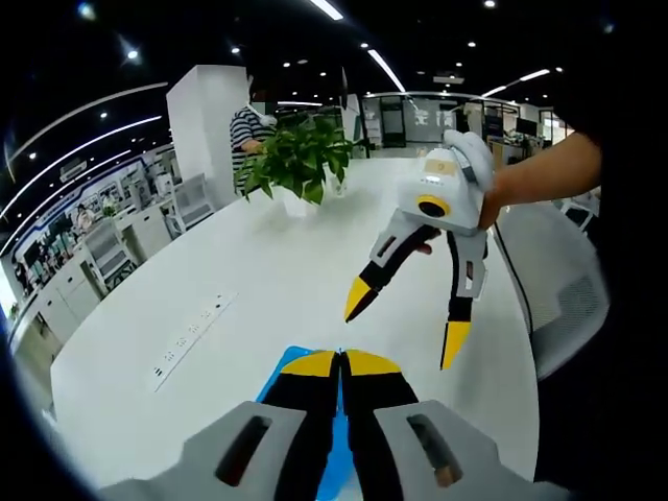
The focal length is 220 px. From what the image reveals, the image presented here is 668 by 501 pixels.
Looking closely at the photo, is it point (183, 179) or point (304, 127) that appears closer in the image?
point (304, 127)

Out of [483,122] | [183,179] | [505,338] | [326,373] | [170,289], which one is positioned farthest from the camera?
[483,122]

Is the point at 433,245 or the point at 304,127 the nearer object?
the point at 433,245

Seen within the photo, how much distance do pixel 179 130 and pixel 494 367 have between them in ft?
13.177

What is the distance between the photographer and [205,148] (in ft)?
7.885

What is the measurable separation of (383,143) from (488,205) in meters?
6.244

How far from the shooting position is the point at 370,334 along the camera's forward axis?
322 mm

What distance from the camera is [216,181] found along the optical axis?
2636 millimetres

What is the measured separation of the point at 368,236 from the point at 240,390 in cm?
47.1

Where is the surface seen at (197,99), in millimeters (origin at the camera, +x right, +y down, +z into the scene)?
(-1958, -2112, 2045)

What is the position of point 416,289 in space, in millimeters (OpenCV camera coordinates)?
(146, 71, 389)

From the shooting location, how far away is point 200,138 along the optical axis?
7.667 ft

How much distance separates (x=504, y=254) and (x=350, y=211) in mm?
512

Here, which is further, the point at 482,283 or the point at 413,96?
the point at 413,96

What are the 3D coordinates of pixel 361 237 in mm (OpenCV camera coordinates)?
(62, -37, 583)

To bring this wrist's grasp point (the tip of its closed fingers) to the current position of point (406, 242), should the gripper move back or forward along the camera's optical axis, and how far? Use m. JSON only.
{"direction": "forward", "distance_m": 0.099}

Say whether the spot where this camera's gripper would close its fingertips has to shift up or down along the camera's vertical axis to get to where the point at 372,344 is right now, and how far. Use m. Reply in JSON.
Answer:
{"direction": "down", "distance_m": 0.080}

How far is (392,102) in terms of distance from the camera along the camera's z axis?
15.872 feet

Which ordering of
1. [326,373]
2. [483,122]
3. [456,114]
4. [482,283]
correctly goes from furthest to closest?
[456,114]
[483,122]
[482,283]
[326,373]

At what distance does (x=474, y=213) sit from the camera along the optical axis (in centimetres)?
15.1

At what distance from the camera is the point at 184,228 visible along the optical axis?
76.26 inches

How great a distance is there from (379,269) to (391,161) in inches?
60.62

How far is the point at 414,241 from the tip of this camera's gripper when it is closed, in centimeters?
14.1

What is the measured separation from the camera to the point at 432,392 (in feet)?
0.723

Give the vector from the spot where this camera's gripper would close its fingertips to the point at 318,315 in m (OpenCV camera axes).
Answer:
(-0.037, 0.053, 0.254)

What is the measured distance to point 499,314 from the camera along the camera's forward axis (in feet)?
0.971

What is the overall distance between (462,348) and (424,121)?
6.203 m
